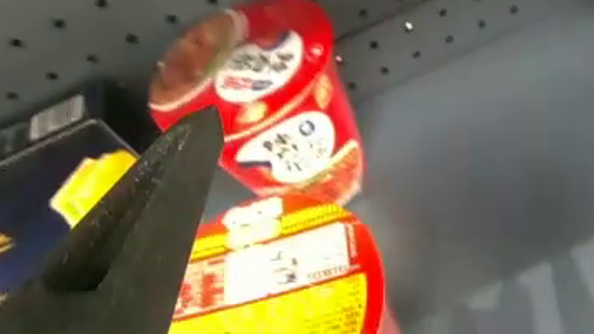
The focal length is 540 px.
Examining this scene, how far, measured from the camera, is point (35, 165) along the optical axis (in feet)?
1.017

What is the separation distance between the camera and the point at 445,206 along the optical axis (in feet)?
0.994

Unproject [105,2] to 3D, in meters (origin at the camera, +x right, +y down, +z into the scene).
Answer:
(-0.095, -0.084, 0.296)

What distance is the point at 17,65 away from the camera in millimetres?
308

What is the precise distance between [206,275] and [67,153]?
0.142 m

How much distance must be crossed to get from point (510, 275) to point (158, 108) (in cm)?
19.1

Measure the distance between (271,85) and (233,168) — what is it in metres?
0.050

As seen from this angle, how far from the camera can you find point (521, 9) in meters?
0.348

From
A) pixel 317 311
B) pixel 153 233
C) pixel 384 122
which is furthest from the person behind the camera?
pixel 384 122

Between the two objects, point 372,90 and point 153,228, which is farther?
point 372,90

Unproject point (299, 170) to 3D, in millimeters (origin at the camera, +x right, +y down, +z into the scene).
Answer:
(2, 2, 289)

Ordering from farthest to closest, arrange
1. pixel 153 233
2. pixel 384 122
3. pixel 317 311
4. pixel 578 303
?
1. pixel 384 122
2. pixel 578 303
3. pixel 317 311
4. pixel 153 233

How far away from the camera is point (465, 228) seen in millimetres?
291

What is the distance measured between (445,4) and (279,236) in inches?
8.27

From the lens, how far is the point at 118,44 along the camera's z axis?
0.312 m

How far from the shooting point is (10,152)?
30.6 cm

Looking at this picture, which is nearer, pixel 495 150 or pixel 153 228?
pixel 153 228

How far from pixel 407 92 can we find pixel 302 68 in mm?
131

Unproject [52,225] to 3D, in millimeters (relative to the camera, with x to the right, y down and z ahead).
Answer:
(-138, 33, 344)

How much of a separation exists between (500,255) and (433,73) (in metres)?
0.144

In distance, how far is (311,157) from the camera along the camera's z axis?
28.5cm

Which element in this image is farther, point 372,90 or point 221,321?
point 372,90

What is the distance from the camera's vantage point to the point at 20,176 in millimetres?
313
